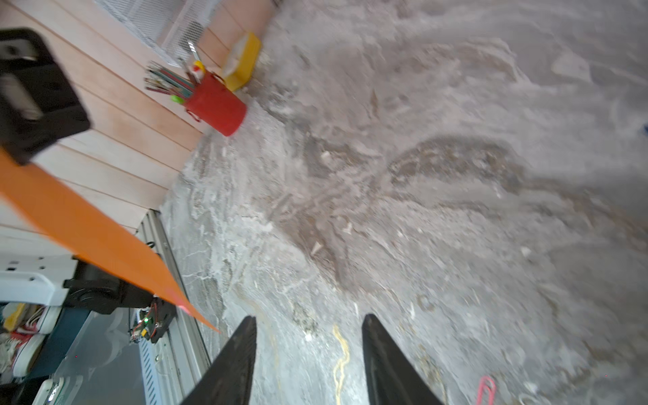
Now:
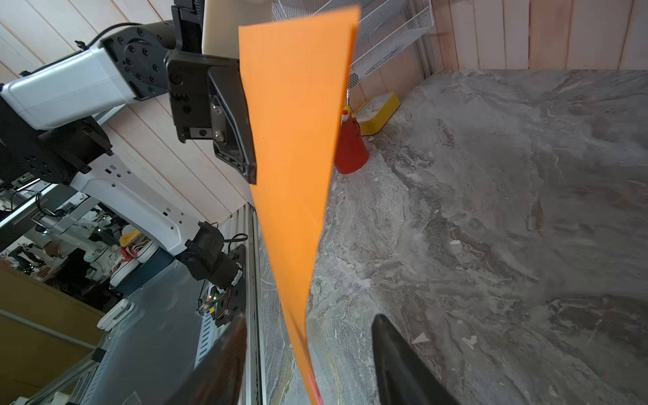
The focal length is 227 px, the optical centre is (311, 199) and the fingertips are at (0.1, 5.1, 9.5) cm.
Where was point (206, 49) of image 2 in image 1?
out of view
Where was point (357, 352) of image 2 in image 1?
[275, 288]
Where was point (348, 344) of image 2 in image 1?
[267, 286]
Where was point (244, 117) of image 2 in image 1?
out of view
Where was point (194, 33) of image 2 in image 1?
out of view
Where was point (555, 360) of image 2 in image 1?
[398, 210]
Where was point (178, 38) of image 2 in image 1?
out of view
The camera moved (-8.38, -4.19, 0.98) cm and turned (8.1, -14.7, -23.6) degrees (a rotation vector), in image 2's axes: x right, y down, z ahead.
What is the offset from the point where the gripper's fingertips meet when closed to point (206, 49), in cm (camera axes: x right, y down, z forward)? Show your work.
In image 1: out of view, so can't triangulate
Depth ~ 16.0 cm
Right of the camera ~ -7.4 cm
Down from the camera ~ -9.9 cm
From the fingertips = (right, down, depth) - fingertips = (-7.4, -9.9, 16.0) - (0.1, 5.1, 9.5) = (-7.5, -15.0, 6.5) cm
If I closed now, would that point be between the fingertips? no
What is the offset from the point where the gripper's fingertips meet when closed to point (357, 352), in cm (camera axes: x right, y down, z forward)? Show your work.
In image 1: (275, 288)
Lens distortion: small
Without the rotation = (275, 288) rotated by (-8.1, 14.7, 23.6) degrees = (291, 312)
Shift in x = 291 - 357 = -66 px
Pixels from centre = 291 - 311 = -20 px
Depth = (focal length * move right - pixels from centre * move ahead) / shift = (227 * (-8.38) - (-20) * 0.98) / (-66) = (-1902.26 - (-19.6)) / (-66) = -1882.66 / (-66) = 28.5 cm
Right of the camera ~ 5.9 cm
Down from the camera ~ 17.9 cm
From the fingertips = (right, down, depth) - fingertips = (5.9, 17.9, 28.5) - (0.1, 5.1, 9.5) = (5.8, 12.8, 19.0) cm
If I closed now, would that point be between the fingertips? no
